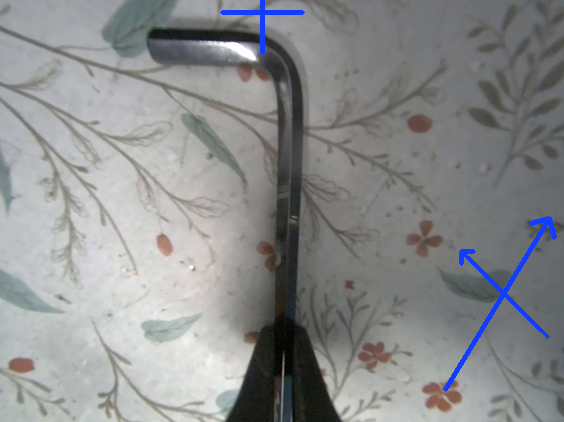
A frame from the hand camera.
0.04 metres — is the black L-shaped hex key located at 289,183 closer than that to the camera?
No.

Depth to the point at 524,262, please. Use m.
About 0.088 metres.

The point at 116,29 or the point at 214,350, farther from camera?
The point at 214,350.

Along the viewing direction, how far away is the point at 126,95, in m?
About 0.079 metres.

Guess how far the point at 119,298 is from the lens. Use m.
About 0.096 metres.

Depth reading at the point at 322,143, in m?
About 0.080 metres.

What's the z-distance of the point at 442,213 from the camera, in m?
About 0.085 metres.

